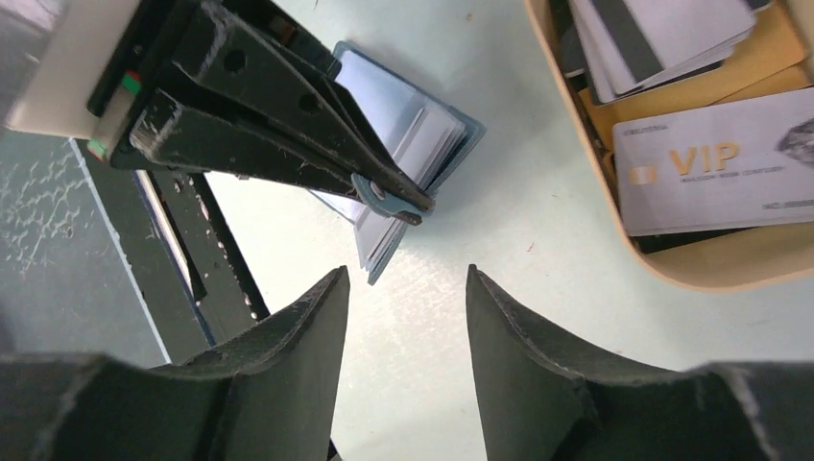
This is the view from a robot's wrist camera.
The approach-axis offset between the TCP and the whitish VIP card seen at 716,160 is 0.062 metres.
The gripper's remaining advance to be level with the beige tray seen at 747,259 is 0.024 metres.
